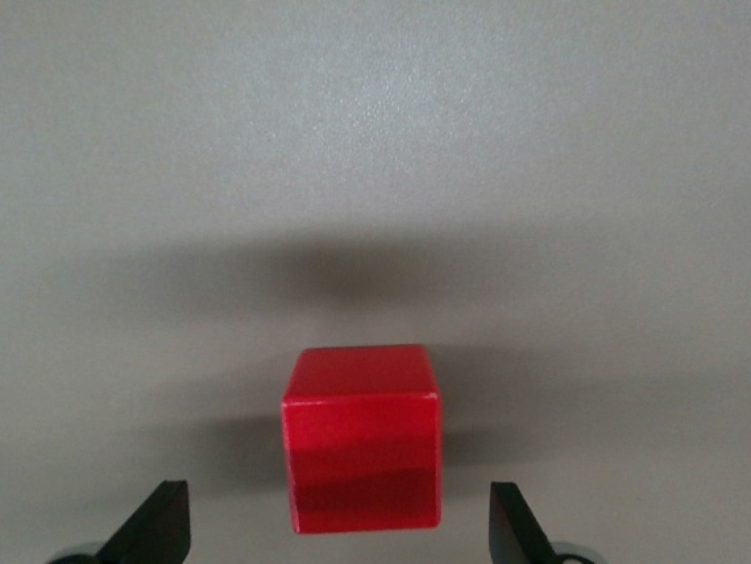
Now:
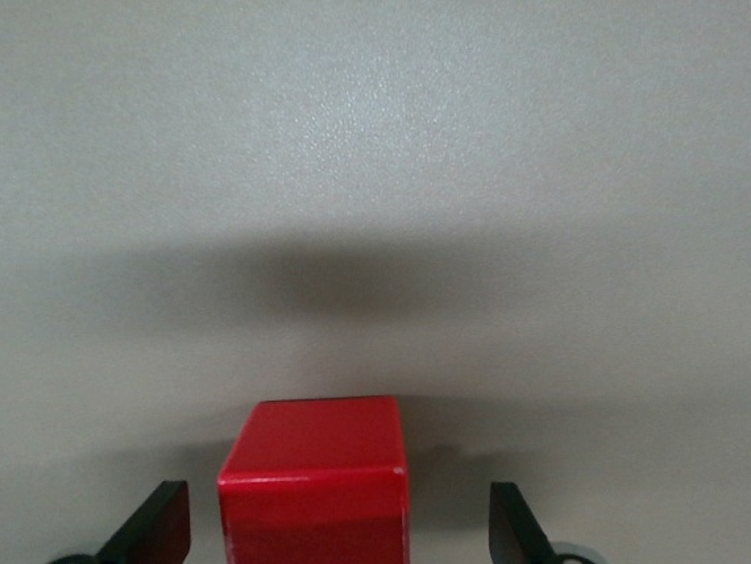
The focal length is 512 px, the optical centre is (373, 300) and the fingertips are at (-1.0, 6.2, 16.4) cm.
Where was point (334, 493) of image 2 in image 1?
[379, 413]
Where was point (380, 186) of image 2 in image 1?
[412, 159]
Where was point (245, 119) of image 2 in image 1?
[297, 99]
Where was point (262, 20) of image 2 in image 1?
[313, 12]
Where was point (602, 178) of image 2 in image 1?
[607, 155]
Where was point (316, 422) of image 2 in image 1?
[357, 363]
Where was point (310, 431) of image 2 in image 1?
[353, 369]
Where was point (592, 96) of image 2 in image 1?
[599, 80]
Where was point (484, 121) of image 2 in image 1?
[504, 102]
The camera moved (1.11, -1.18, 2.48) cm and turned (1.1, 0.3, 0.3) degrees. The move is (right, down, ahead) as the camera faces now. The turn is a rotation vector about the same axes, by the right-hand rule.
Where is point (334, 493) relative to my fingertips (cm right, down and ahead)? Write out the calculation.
Match in image 1: (379, 413)
Lens distortion: small
Corrected for the turn = (379, 413) rotated by (-1.1, -0.3, -0.3) degrees = (377, 423)
Disparity in y = 423 - 493 = -70 px
Pixels from centre = 423 - 300 = 123 px
Depth = (focal length * move down - pixels from centre * move ahead) / disparity = (512 * (-1.18) - 123 * 2.48) / (-70) = (-604.16 - 305.04) / (-70) = -909.2 / (-70) = 13.0 cm
Right of the camera = (x - centre x) * depth / focal length = (334 - 373) * 13.0 / 512 = -1.0 cm
Down from the camera = (y - centre y) * depth / focal length = (493 - 300) * 13.0 / 512 = 4.9 cm
Offset = (right, down, depth) - fingertips = (-1.0, 4.9, 13.0) - (-1.0, 6.2, 16.4) = (0.0, -1.3, -3.4) cm
Is that point where the fingertips would close? maybe
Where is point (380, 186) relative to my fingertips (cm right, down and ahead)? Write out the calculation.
Match in image 1: (412, 159)
Lens distortion: small
Corrected for the turn = (412, 159) rotated by (-1.1, -0.3, -0.3) degrees = (408, 169)
Disparity in x = 408 - 380 = 28 px
Pixels from centre = 408 - 373 = 35 px
Depth = (focal length * move right - pixels from centre * move ahead) / disparity = (512 * 1.11 - 35 * 2.48) / 28 = (568.32 - 86.8) / 28 = 481.52 / 28 = 17.2 cm
Right of the camera = (x - centre x) * depth / focal length = (380 - 373) * 17.2 / 512 = 0.2 cm
Down from the camera = (y - centre y) * depth / focal length = (186 - 300) * 17.2 / 512 = -3.8 cm
Offset = (right, down, depth) - fingertips = (0.2, -3.8, 17.2) - (-1.0, 6.2, 16.4) = (1.2, -10.0, 0.8) cm
Is that point where the fingertips would close? no
